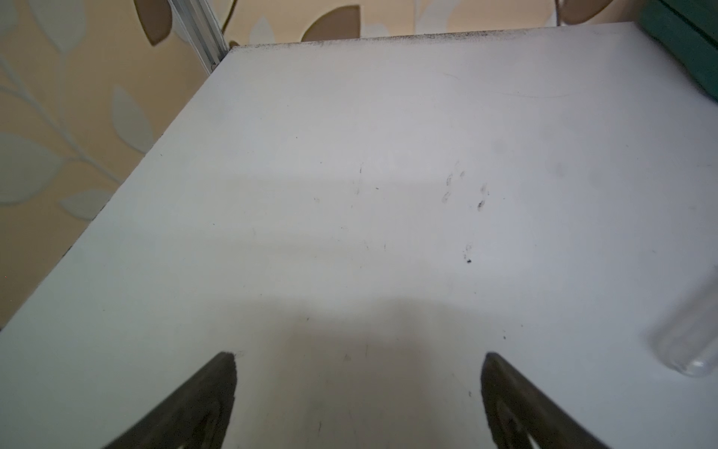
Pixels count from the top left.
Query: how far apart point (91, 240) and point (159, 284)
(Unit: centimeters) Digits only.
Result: 8.7
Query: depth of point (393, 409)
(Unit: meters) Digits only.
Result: 0.122
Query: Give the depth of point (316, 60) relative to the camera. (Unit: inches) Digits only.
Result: 12.9
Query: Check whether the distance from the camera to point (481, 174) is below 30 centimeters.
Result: yes
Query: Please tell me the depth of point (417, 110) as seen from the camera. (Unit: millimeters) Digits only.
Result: 247
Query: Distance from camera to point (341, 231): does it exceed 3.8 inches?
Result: yes
